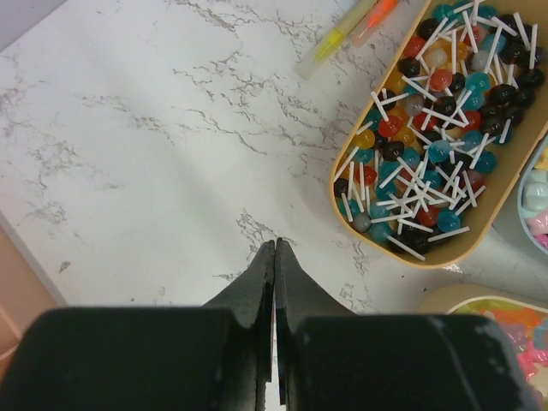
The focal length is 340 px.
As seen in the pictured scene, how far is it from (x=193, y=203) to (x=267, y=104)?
0.09 meters

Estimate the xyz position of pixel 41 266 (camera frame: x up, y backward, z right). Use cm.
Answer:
(-4.9, -27.0, -19.3)

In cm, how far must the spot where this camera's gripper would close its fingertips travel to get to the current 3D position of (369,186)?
11.9

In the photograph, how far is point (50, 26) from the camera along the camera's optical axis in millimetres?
266

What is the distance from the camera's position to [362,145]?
0.23 metres

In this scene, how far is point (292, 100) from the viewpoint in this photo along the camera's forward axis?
0.25 meters

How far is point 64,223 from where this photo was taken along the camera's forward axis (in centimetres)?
26.8

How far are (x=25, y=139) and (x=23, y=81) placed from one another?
4.6 cm

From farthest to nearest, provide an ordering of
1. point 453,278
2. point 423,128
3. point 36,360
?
point 453,278 → point 423,128 → point 36,360

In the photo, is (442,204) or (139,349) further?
(442,204)

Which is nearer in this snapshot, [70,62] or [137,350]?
[137,350]

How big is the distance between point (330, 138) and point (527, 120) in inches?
5.15

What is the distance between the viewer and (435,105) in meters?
0.22

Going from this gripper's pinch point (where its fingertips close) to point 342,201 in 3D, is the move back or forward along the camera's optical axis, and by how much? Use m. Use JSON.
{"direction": "forward", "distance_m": 0.089}

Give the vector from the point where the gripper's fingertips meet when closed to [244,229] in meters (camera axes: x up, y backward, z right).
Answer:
(0.001, -0.109, -0.025)

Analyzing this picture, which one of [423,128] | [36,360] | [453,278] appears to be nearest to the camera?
[36,360]

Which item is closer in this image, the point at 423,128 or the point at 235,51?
the point at 423,128

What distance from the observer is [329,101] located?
0.828 feet

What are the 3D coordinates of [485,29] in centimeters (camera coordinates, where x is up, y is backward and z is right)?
(12.1, -22.8, 14.1)

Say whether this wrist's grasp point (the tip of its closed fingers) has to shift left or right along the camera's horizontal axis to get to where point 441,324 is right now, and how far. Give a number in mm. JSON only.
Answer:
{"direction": "right", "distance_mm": 18}

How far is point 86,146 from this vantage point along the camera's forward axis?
265 millimetres

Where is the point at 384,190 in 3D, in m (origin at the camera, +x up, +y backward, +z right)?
(0.011, -0.234, 0.074)

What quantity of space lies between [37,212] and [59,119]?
7.8cm

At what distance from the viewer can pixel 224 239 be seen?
259 mm

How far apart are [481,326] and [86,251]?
0.29 meters

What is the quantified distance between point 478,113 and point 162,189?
23.6 centimetres

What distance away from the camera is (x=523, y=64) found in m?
0.23
